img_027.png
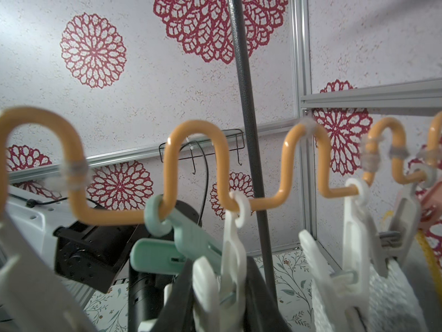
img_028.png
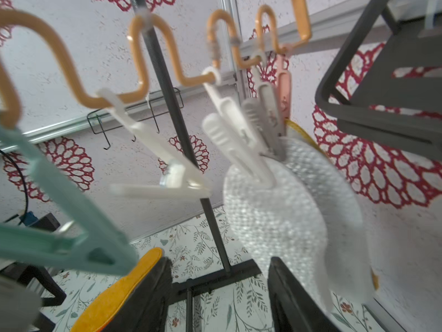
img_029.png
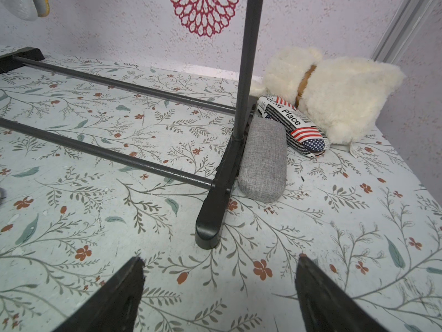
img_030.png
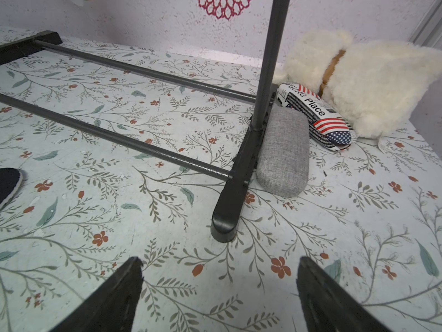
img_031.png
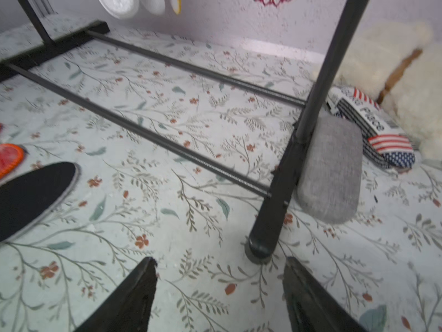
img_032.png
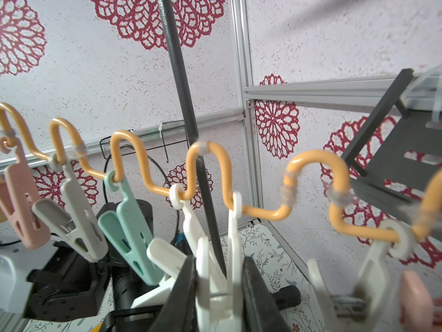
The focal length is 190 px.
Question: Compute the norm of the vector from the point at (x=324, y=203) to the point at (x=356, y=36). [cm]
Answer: 28.6cm.

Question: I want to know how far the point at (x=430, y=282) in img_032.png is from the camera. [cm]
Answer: 25.0cm.

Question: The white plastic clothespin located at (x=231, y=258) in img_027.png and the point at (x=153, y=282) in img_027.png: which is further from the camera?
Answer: The point at (x=153, y=282) in img_027.png.

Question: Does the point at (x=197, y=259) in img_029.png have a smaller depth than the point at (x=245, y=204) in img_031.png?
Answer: Yes.

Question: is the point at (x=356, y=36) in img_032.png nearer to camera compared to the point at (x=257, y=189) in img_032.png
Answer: Yes.

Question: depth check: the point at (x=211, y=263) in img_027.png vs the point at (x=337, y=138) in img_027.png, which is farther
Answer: The point at (x=337, y=138) in img_027.png.

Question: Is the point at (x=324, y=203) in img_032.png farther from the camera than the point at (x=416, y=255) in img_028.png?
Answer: Yes.

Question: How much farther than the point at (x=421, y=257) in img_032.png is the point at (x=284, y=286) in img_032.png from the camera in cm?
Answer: 21.0cm.

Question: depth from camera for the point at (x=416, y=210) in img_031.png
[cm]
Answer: 22.8cm.

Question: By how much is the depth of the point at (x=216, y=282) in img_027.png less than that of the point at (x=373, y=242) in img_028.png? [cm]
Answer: 25.1cm.

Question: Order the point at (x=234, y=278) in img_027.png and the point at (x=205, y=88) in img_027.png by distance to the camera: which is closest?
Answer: The point at (x=234, y=278) in img_027.png.

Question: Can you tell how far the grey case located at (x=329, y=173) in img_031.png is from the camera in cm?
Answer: 21.1cm.

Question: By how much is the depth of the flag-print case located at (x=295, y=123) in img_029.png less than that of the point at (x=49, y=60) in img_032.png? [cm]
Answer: 11.8cm.

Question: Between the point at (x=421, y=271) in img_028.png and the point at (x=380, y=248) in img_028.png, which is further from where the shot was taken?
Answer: The point at (x=380, y=248) in img_028.png.

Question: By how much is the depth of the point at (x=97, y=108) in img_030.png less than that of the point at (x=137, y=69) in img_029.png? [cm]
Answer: 18.0cm.

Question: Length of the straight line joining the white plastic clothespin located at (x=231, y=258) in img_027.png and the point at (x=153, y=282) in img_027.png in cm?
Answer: 19.7cm.

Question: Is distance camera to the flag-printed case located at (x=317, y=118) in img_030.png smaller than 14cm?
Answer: No.

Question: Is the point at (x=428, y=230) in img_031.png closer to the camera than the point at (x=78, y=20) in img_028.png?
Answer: Yes.

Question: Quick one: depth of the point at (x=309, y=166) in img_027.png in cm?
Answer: 58.5cm.

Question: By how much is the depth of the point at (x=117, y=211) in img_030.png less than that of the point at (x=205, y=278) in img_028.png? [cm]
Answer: 21.4cm.

